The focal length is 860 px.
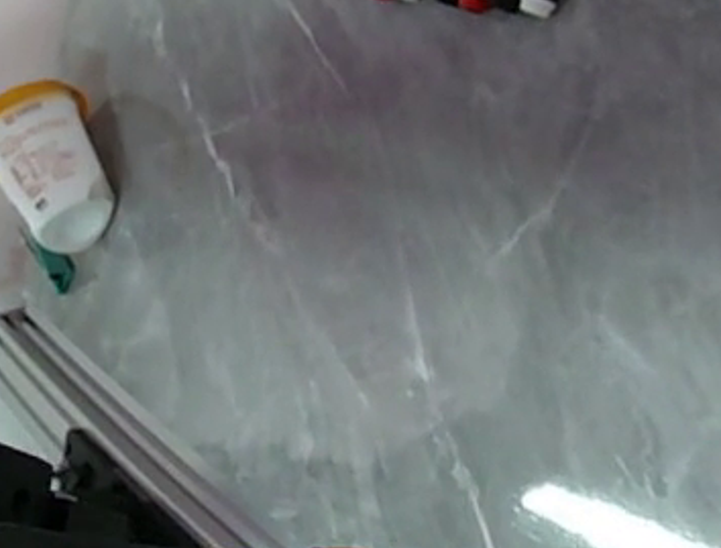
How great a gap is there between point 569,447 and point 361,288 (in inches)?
5.39

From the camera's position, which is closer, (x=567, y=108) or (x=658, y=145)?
(x=658, y=145)

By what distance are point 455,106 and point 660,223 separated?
115 millimetres

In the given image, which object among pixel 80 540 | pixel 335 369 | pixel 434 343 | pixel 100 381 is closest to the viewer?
pixel 80 540

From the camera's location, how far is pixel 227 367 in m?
0.498

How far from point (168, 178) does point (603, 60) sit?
31.8cm

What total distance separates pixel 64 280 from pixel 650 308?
1.573 feet

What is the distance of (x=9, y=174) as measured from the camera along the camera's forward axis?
0.568 meters

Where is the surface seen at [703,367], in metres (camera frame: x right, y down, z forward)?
(0.125, 0.037, 0.293)

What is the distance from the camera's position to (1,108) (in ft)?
1.889

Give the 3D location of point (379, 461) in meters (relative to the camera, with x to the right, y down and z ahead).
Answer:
(0.011, 0.090, 0.409)

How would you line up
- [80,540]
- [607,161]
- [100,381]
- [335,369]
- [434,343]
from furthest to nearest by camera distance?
[100,381] → [335,369] → [434,343] → [607,161] → [80,540]

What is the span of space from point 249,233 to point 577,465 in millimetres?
237

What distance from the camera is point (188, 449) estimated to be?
0.529m

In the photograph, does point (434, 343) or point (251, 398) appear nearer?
point (434, 343)

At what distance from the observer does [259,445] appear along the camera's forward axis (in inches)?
18.70

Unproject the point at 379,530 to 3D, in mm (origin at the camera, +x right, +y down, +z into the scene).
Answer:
(12, 125, 407)

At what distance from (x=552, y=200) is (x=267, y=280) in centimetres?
18.6

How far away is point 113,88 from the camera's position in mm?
613

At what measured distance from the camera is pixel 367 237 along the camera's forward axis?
0.418 meters

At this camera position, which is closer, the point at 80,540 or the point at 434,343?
the point at 80,540

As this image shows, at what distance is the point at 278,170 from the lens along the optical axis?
46.9cm

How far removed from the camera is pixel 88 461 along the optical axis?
24.08 inches
